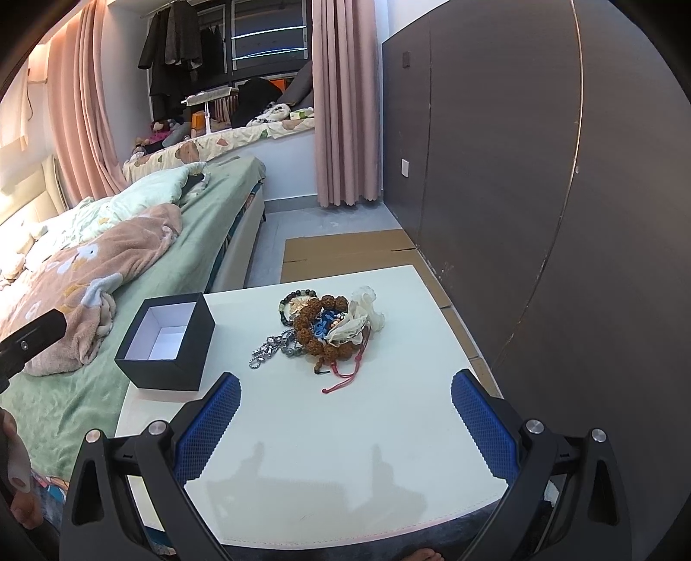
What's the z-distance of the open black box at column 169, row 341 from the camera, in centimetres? Close to 32.7 cm.
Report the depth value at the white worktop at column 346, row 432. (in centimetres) 24.0 cm, roughly.
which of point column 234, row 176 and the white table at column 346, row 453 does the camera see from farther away The more distant is point column 234, row 176.
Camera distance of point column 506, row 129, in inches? 20.3 in or so.
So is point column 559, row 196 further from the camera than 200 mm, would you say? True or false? True
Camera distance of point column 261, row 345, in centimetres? 32.8 cm, roughly.
